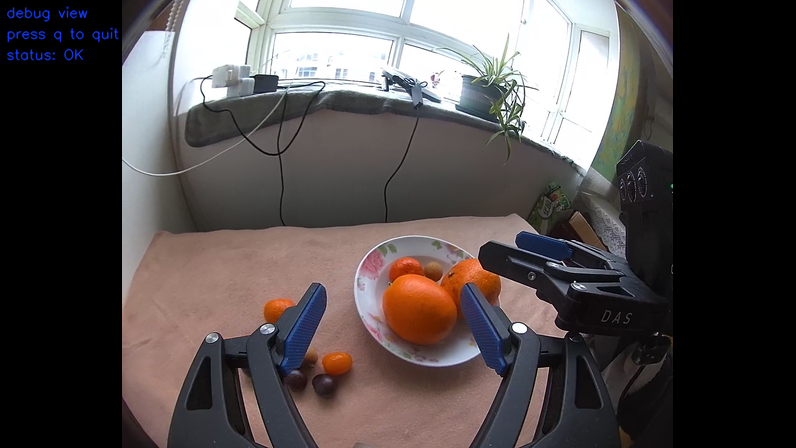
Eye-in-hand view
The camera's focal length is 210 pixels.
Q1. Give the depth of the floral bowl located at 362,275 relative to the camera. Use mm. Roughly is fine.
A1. 231 mm

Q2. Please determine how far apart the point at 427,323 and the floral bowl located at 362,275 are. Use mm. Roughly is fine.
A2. 93 mm

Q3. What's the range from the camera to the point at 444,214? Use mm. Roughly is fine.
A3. 603 mm

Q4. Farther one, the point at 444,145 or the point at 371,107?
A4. the point at 444,145

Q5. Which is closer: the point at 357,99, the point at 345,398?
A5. the point at 345,398

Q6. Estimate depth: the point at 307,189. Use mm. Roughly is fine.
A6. 413 mm

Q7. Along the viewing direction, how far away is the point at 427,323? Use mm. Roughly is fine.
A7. 170 mm

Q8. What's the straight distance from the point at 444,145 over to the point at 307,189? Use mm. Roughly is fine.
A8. 324 mm

